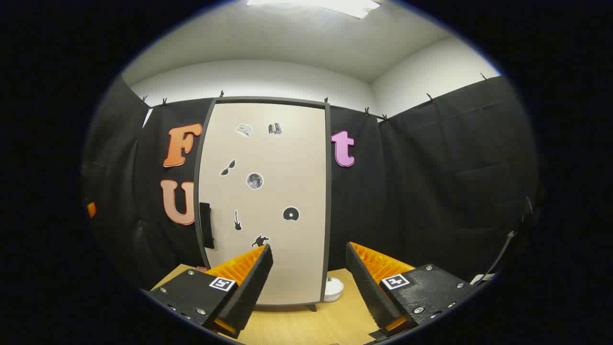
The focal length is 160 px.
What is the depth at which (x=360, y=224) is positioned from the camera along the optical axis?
1.009m

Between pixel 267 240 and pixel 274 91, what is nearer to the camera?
pixel 267 240

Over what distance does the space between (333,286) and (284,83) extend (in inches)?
80.36

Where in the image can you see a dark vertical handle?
[206,232]

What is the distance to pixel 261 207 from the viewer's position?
14.78 inches

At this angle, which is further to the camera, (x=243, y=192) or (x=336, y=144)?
(x=336, y=144)

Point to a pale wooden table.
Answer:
(306, 328)

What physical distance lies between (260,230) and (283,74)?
74.56 inches

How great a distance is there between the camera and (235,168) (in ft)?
1.210

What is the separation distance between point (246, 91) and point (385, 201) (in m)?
1.772

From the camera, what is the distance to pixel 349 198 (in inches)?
40.27

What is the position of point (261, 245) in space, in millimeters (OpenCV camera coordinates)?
(-127, 214, 360)

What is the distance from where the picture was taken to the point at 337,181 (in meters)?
1.021

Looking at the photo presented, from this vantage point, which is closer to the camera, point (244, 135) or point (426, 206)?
point (244, 135)

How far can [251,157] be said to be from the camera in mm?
385

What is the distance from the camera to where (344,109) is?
3.730 ft

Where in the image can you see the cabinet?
[266, 201]

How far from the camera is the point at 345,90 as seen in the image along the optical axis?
167.1cm

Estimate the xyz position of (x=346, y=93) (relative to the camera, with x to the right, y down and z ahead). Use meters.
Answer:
(0.496, -1.212, 1.666)

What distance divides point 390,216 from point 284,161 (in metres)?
1.036
